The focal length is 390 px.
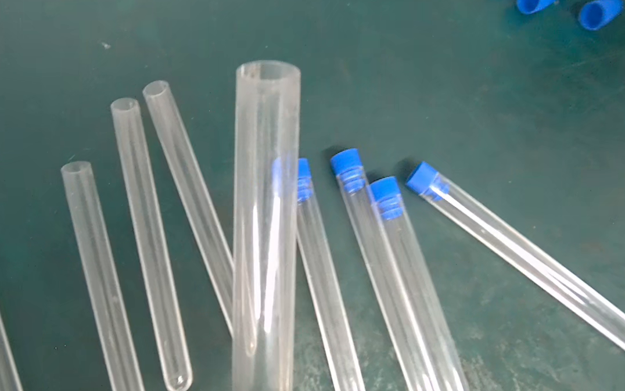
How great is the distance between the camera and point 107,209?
0.644ft

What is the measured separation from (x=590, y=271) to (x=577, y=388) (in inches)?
2.34

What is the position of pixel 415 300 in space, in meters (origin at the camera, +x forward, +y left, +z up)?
(0.213, -0.052, -0.052)

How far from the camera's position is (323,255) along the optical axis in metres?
0.211

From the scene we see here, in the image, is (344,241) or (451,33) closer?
(344,241)

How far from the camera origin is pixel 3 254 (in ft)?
0.594

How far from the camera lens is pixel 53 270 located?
0.184 metres

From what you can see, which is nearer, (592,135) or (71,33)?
(71,33)

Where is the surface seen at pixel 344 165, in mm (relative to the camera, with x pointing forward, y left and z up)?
(222, -16, 15)

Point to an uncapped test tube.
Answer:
[265, 209]

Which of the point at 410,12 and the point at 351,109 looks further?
the point at 410,12

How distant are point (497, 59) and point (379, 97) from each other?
0.080m

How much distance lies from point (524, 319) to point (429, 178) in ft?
0.283

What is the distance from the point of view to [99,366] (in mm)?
178

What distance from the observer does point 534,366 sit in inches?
8.61

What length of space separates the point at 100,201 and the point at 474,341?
0.210m

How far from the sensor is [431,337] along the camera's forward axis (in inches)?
8.22

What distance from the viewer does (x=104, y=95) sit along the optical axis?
0.691ft
